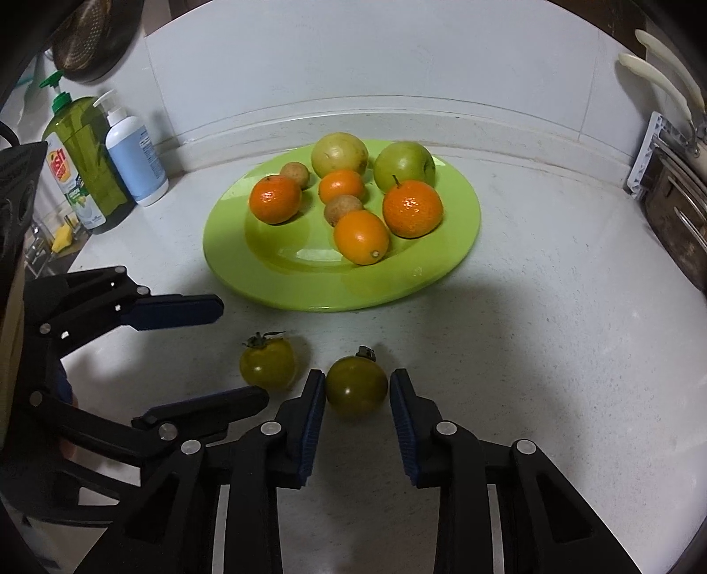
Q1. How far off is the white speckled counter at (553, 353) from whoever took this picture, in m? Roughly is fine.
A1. about 0.13 metres

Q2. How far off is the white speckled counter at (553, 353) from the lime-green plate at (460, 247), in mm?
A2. about 90 millimetres

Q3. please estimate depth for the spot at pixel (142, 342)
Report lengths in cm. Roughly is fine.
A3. about 16 centimetres

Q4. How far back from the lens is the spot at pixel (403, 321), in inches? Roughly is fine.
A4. about 6 inches

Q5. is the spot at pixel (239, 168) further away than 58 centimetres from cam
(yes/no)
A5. no

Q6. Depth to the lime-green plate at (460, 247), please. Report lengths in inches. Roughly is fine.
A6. about 6 inches

